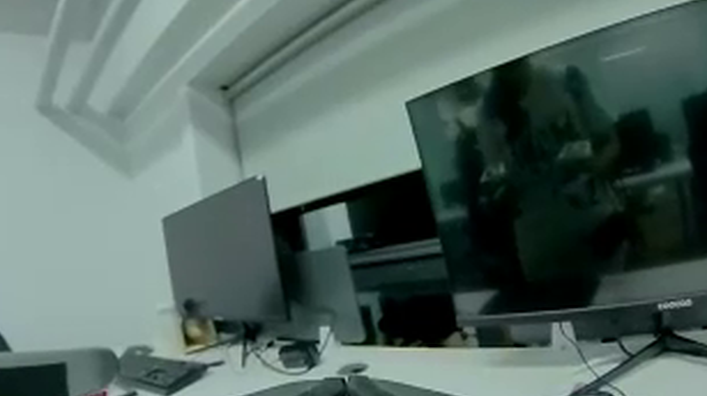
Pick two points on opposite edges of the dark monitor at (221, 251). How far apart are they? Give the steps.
Real size ~ 34.6 cm
Edge pixels: (212, 197), (233, 319)
Size in pixels = sqrt((233 - 212)**2 + (319 - 197)**2) = 124 px
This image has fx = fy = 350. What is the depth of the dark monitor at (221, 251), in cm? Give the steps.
Distance = focal length * real size / size in pixels = 350 * 34.6 / 124 = 97.7 cm
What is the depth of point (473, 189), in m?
0.467
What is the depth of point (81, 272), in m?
1.495
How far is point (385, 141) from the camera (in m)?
1.023
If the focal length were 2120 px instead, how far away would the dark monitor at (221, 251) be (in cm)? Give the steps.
Distance = focal length * real size / size in pixels = 2120 * 34.6 / 124 = 591.5 cm
